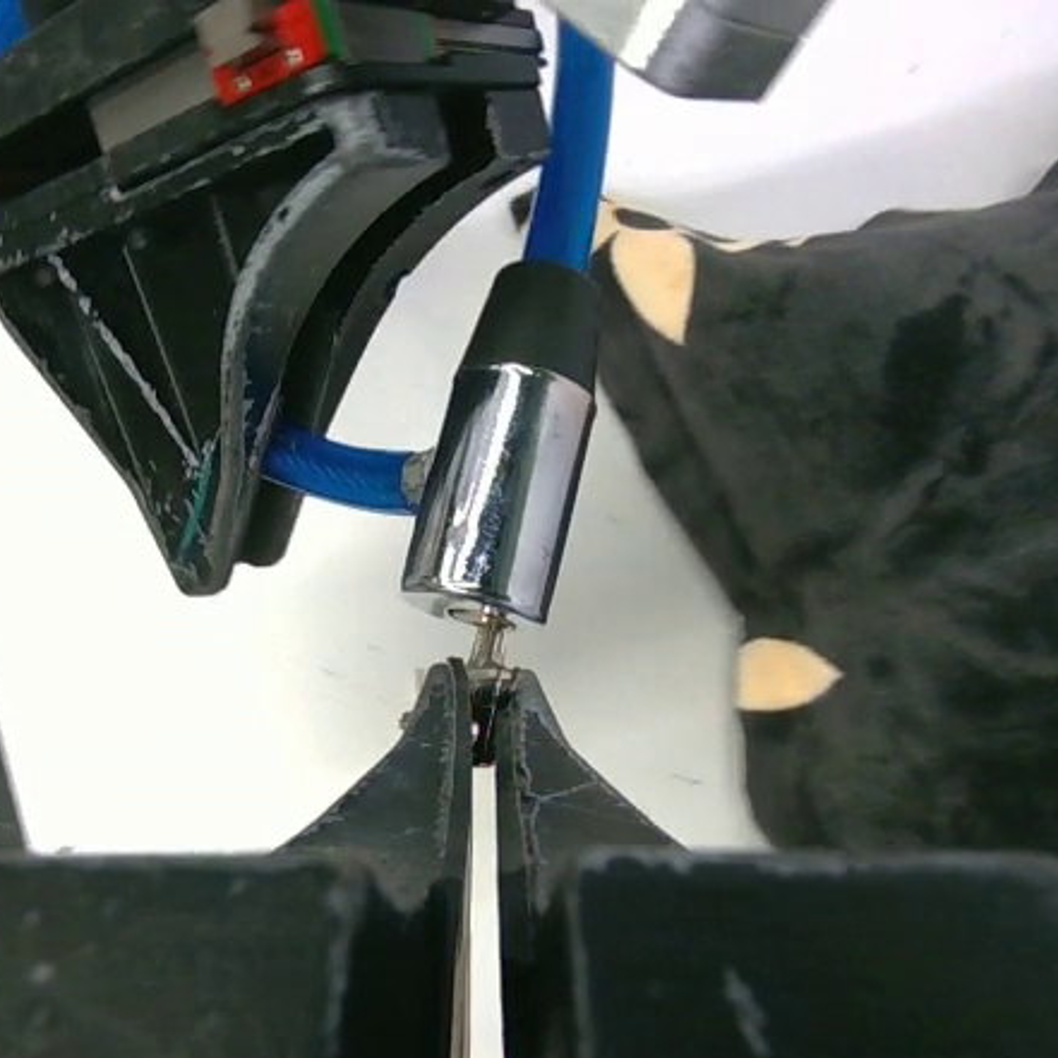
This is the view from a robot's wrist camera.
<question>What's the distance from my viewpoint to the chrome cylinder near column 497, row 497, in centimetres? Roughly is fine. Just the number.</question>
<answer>15</answer>
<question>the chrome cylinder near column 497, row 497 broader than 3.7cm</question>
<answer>no</answer>
